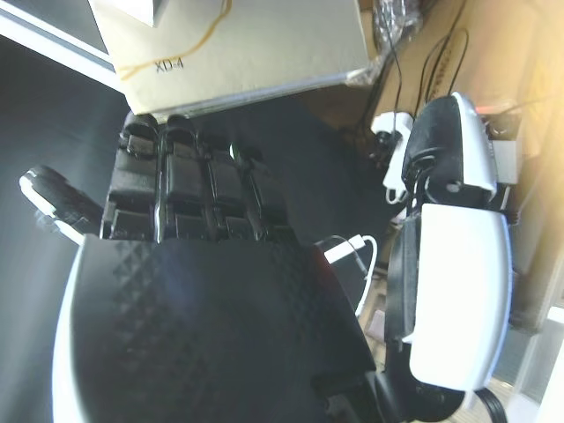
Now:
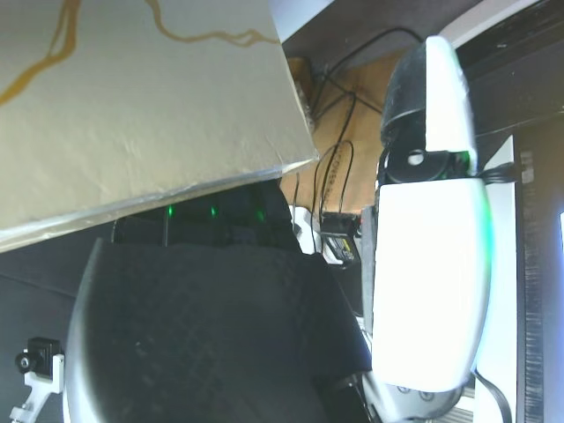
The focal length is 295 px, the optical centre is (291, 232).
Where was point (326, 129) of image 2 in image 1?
[437, 20]
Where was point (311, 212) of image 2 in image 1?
[413, 117]
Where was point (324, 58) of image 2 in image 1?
out of view
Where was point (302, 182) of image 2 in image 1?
[405, 86]
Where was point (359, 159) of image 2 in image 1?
[472, 52]
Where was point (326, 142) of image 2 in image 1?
[435, 35]
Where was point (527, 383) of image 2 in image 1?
out of view
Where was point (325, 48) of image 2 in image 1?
out of view
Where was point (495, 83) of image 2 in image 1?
out of view
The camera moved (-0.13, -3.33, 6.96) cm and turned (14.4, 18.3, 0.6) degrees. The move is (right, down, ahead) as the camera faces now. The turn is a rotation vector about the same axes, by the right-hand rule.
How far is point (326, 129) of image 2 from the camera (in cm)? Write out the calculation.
Match in image 1: (437, 20)
Lens distortion: too large to triangulate
Estimated depth ~ 71.3 cm
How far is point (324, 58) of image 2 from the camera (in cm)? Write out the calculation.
Match in image 1: out of view, so can't triangulate
Estimated depth ~ 77.1 cm
